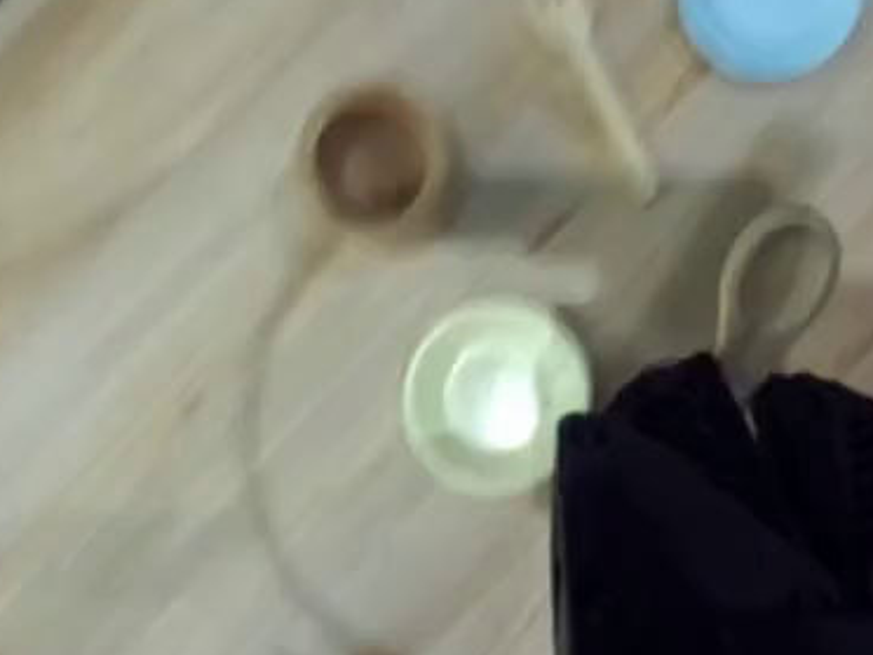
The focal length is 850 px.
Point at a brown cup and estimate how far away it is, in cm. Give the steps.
Position in the image: (376, 156)
Endpoints: (376, 85), (376, 240)
Size in the image = 240 - 85 = 155 px
Real size: about 5.8 cm
Depth = focal length * real size / size in the image = 850 * 5.8 / 155 = 31.8 cm
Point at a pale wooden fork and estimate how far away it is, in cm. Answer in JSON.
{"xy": [559, 8], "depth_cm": 37.2}
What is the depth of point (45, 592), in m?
0.37
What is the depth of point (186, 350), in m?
0.38
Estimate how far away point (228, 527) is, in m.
0.37
